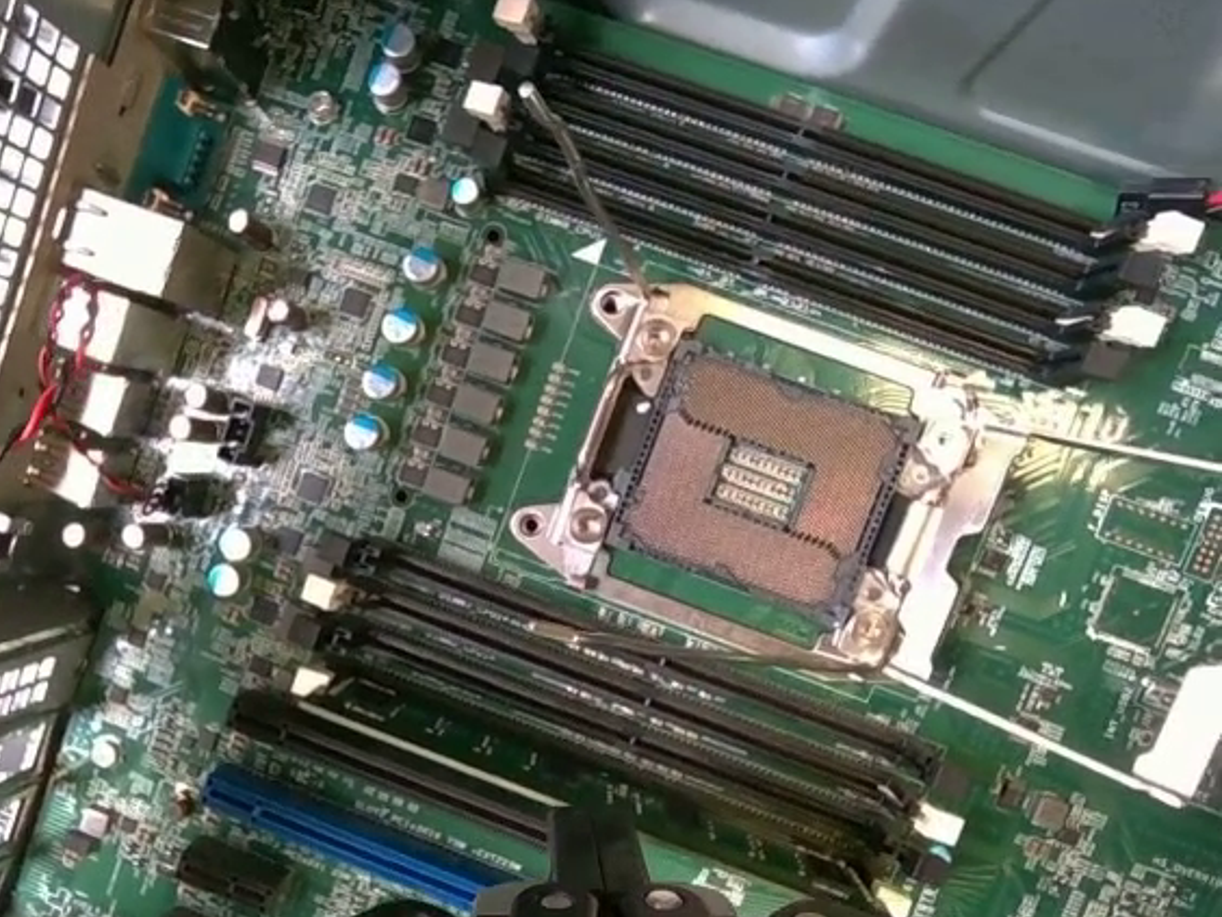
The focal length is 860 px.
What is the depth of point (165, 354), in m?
0.21
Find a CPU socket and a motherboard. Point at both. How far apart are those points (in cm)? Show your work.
CPU socket: at (824, 506), depth ≈ 20.0 cm
Motherboard: at (800, 551), depth ≈ 20.1 cm
Gap in the image plane ≈ 1.2 cm
Depth gap = 20.1 - 20.0 = 0.1 cm
Distance = √(gap in the image plane² + depth gap²) = √(1.2² + 0.1²) = 1.2 cm
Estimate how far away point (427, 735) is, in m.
0.19
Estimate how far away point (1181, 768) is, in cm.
15.0
